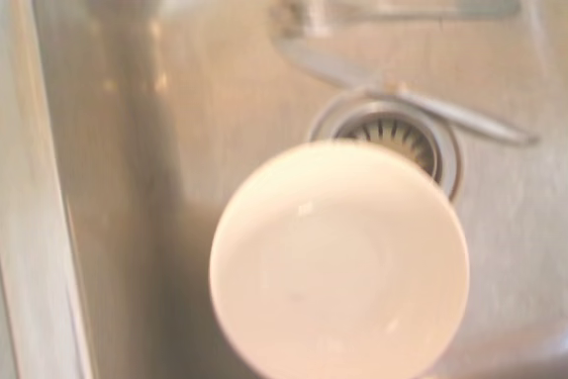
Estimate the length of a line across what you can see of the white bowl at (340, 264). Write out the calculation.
Real span ≈ 15.2 cm
Opposite edges: (210, 272), (468, 272)
Span in the image = 468 − 210 = 258 px
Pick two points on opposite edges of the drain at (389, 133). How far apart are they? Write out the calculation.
Real span ≈ 10.9 cm
Opposite edges: (326, 108), (460, 163)
Span in the image = √((460 − 326)² + (163 − 108)²) = 145 px
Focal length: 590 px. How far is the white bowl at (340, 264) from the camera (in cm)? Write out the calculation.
Distance from the camera = focal length × real span ÷ span in the image = 590 × 15.2 ÷ 258 = 34.8 cm
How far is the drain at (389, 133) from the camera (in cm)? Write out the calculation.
Distance from the camera = focal length × real span ÷ span in the image = 590 × 10.9 ÷ 145 = 44.4 cm
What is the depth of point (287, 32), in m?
0.430
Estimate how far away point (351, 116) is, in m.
0.436
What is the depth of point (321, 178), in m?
0.356
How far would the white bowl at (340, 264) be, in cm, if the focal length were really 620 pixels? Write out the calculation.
Distance from the camera = focal length × real span ÷ span in the image = 620 × 15.2 ÷ 258 = 36.5 cm
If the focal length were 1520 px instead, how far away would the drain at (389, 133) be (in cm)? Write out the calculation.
Distance from the camera = focal length × real span ÷ span in the image = 1520 × 10.9 ÷ 145 = 114.3 cm
